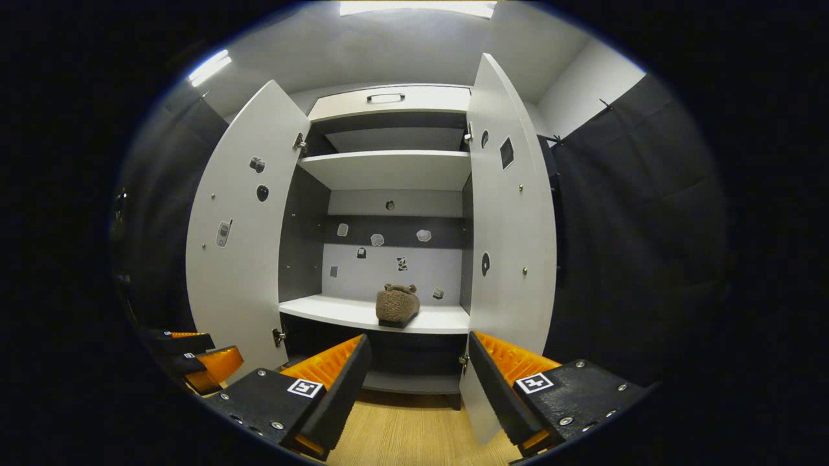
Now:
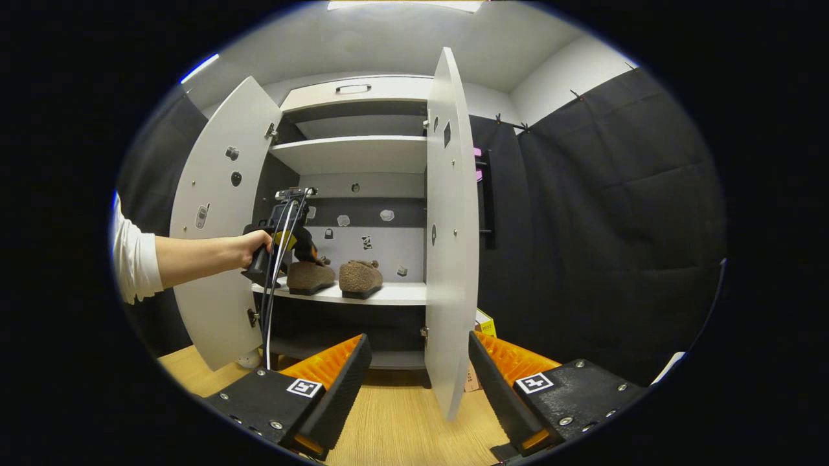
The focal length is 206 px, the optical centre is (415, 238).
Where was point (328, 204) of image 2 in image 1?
[361, 222]
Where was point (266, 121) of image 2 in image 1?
[293, 131]
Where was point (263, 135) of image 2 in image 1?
[291, 146]
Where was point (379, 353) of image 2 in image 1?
[410, 377]
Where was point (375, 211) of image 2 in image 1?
[411, 230]
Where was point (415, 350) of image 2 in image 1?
[449, 375]
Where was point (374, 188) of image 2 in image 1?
[409, 206]
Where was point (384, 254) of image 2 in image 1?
[420, 276]
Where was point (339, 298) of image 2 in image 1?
[376, 325]
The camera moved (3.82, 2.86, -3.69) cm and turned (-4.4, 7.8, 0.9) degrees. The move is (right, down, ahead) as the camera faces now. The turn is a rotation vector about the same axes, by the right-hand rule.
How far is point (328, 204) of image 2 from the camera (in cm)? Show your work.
Match in image 1: (361, 222)
Lens distortion: small
Without the rotation = (361, 222) rotated by (4.4, -7.8, -0.9) degrees = (329, 206)
Parallax in y = 206 − 204 = 2 px, too small to triangulate
Depth ≈ 74.8 cm
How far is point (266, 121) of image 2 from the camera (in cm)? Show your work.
Match in image 1: (293, 131)
Lens distortion: too large to triangulate
Depth ≈ 36.9 cm
